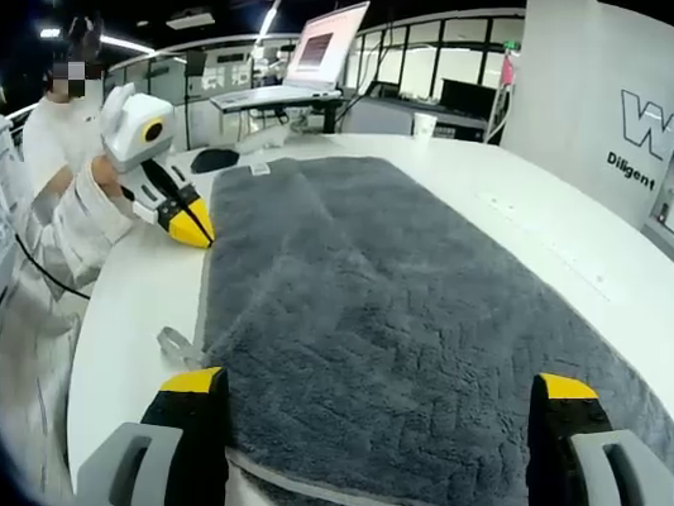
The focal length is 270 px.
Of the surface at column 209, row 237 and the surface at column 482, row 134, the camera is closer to the surface at column 209, row 237.
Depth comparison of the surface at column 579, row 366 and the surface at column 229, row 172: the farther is the surface at column 229, row 172.
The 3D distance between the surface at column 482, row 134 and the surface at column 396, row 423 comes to 288 centimetres.
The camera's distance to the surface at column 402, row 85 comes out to 428 centimetres.
